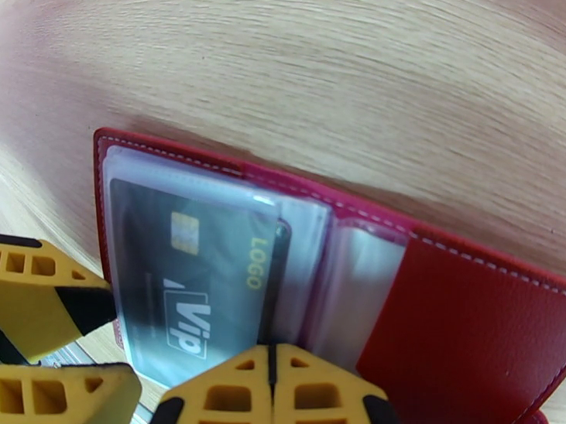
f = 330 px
Would the gripper have to move left or right to meet the grey credit card seen at (195,275)?
Answer:
left
How far to the side of the end effector does the card holder seen at (433,328) lie? Give it in centimetres. Roughly is fine.
Answer:
right: 4 centimeters
What depth would a depth sensor at the camera report for the card holder seen at (433,328)? Give it in centimetres. Roughly is fine.
Answer:
7 centimeters
How far does the hand have to reach forward to get level with the grey credit card seen at (195,275)? Give it in centimetres. Roughly is fine.
Answer:
1 centimeter
how much up/down does the arm need to go, in the gripper frame, to face the card holder seen at (433,328) straight on
Give it in centimetres. Roughly is fine.
Answer:
up: 3 centimeters
